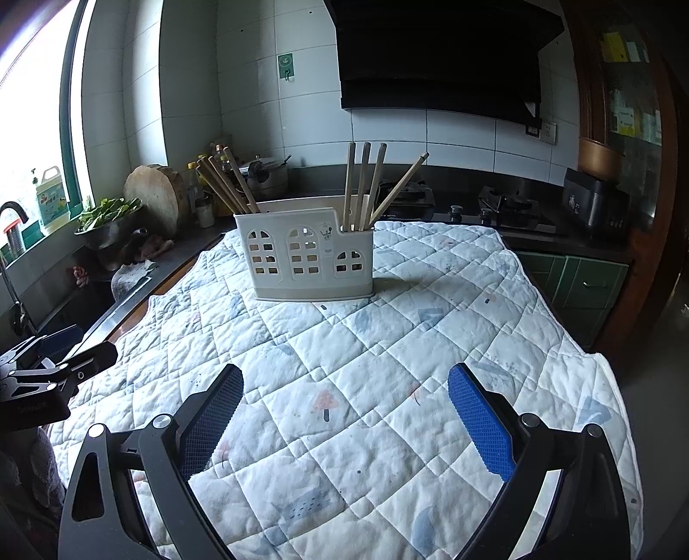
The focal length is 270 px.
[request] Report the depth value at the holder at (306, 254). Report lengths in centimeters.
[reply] 36.3
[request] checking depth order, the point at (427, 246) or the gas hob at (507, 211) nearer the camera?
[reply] point at (427, 246)
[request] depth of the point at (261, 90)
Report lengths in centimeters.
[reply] 94.1
